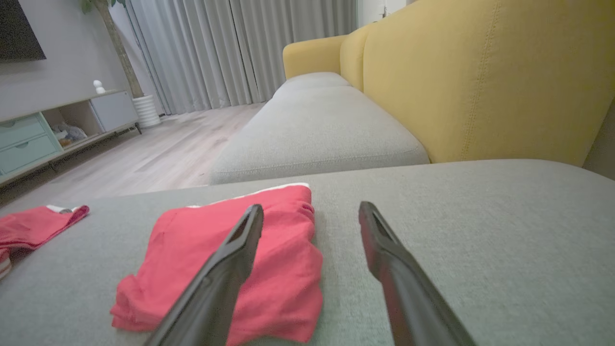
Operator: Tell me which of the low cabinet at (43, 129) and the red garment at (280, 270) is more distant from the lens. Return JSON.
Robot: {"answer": "low cabinet"}
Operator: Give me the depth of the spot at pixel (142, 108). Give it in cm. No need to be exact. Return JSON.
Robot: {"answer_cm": 278}
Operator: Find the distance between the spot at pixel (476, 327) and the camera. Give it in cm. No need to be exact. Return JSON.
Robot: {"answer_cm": 16}
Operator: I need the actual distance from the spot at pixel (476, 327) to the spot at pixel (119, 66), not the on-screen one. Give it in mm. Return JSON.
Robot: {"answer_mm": 3930}
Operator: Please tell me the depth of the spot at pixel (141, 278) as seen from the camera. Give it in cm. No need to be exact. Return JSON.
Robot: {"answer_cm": 20}
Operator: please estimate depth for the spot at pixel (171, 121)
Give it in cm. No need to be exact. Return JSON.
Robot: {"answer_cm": 306}
